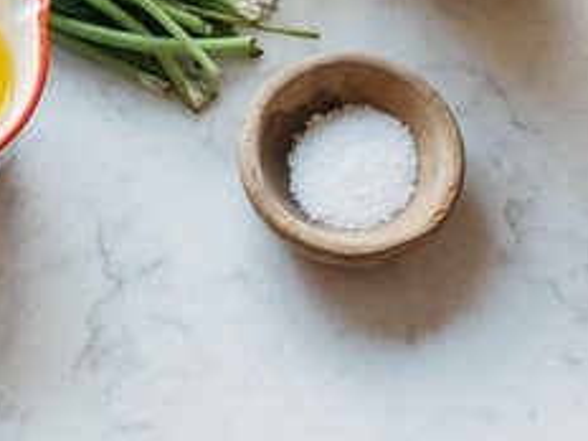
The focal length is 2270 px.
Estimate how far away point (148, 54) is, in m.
0.651
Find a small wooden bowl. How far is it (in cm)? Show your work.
Pixel: (333, 95)
Edges: (244, 127), (462, 178)
Size in the image = √((462 - 244)² + (178 - 127)²) = 224 px
True size ≈ 6.1 cm
Distance from the camera = focal length × true size / size in the image = 2270 × 6.1 / 224 = 61.8 cm
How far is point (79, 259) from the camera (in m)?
0.625
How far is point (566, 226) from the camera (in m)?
0.627
